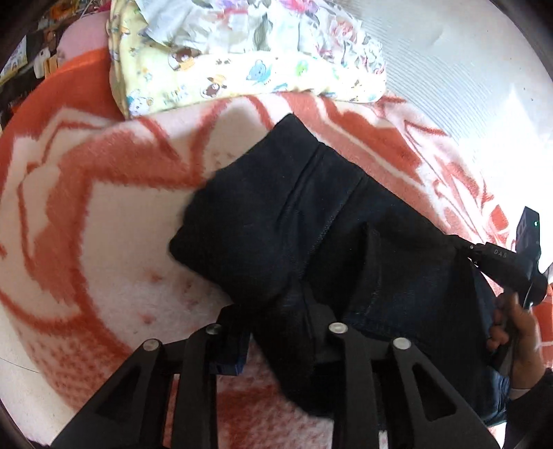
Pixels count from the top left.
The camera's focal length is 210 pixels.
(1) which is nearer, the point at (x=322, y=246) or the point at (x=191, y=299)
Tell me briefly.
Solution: The closer one is the point at (x=191, y=299).
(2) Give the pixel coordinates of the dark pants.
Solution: (x=311, y=214)
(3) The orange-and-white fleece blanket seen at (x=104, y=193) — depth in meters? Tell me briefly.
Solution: Estimated at 0.123 m.
